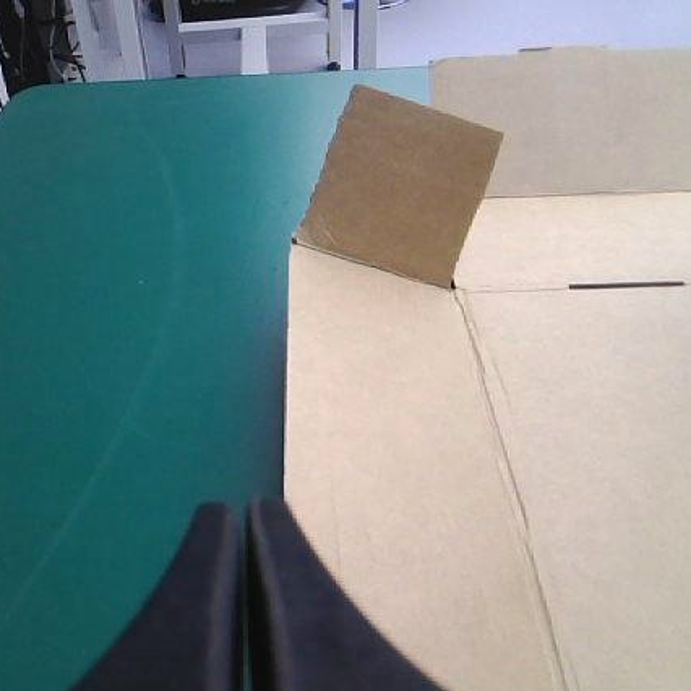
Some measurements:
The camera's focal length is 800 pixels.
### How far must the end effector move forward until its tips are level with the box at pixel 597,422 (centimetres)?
The box at pixel 597,422: 22.4 centimetres.

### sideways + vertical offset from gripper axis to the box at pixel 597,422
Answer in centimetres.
Move 16.3 centimetres to the right and 8.7 centimetres down.

